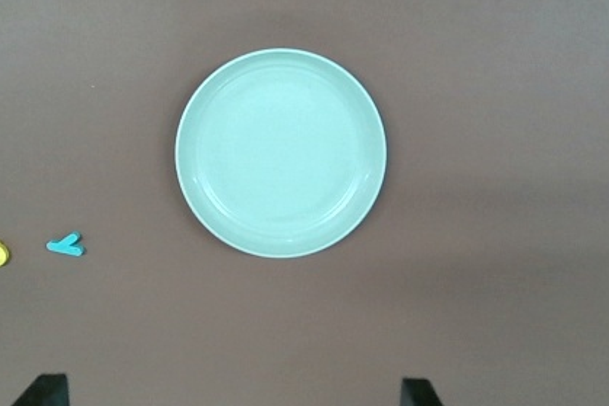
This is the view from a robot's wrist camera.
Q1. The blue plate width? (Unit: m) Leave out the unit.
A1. 0.198

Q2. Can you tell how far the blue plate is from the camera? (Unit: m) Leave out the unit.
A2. 0.549

